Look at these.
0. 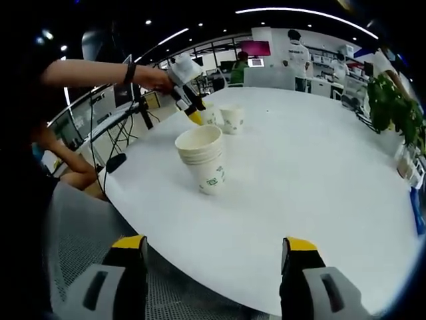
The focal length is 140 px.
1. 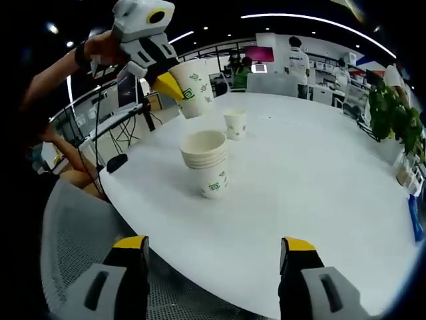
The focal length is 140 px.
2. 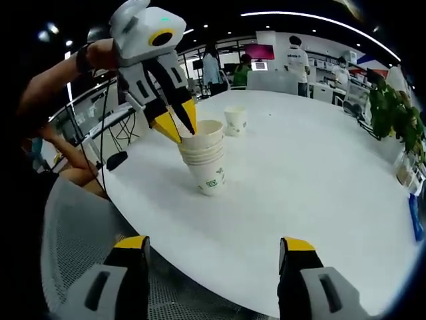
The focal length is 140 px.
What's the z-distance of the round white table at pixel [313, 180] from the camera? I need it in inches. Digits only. 9.7
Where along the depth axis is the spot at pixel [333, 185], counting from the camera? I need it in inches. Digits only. 8.8
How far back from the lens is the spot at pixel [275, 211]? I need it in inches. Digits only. 8.5
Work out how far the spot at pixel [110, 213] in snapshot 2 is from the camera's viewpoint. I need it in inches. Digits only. 10.3
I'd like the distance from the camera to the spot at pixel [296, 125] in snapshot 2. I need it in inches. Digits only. 17.3
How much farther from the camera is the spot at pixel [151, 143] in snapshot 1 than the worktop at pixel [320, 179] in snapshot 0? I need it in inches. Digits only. 11.6
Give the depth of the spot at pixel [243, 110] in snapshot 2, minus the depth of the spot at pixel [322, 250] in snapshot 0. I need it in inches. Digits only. 9.0
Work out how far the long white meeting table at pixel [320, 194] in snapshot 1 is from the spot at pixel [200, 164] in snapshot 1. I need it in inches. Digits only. 9.6
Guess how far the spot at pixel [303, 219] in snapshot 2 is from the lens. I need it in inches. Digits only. 7.5
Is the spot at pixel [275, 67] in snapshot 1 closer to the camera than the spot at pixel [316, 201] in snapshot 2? no
